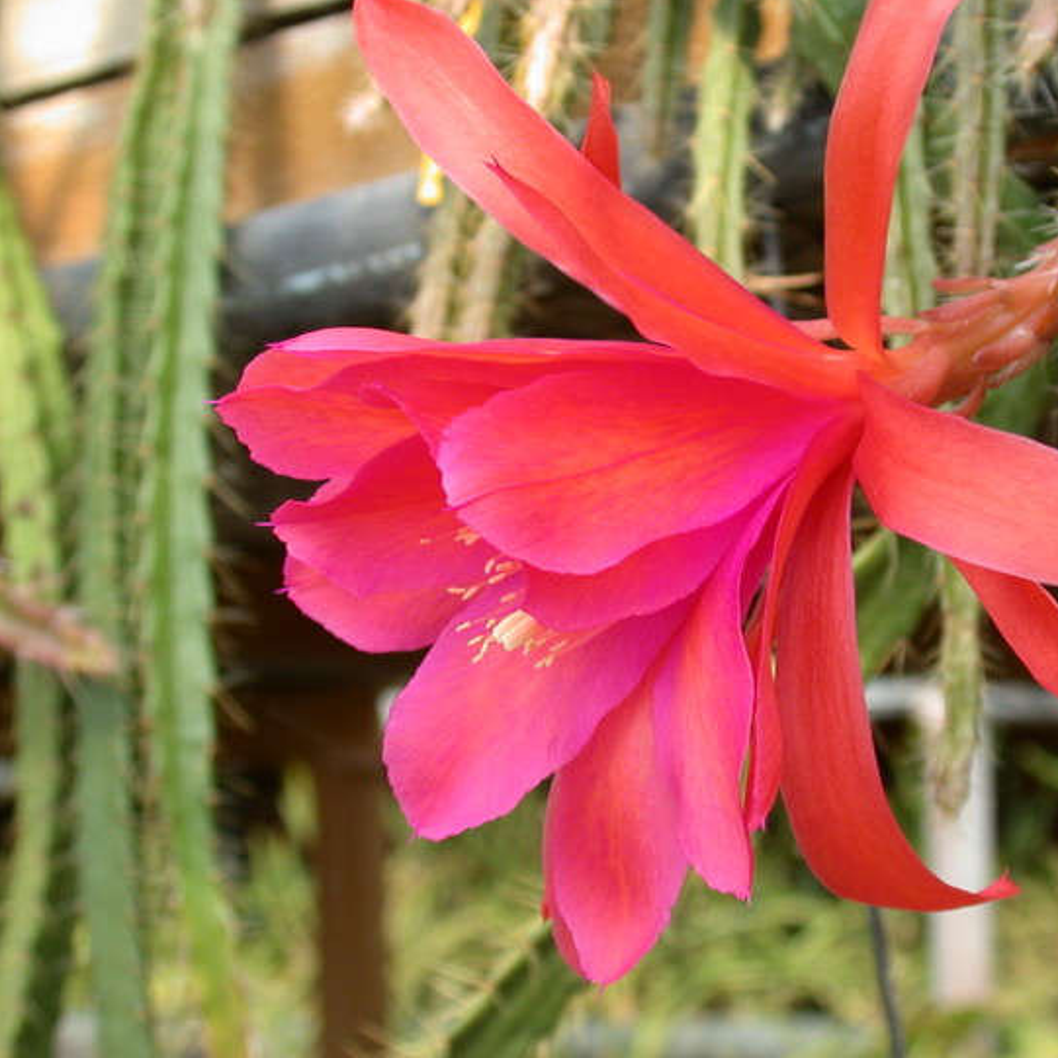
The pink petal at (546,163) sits 0.19 meters from the camera.
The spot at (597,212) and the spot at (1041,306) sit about 0.04 meters from each other.
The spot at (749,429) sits 0.19 meters from the camera.
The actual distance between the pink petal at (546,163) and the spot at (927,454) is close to 0.04 meters.
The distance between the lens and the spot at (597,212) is 0.19 meters.
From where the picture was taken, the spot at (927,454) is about 0.19 meters away.
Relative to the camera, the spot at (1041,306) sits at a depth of 0.21 meters.
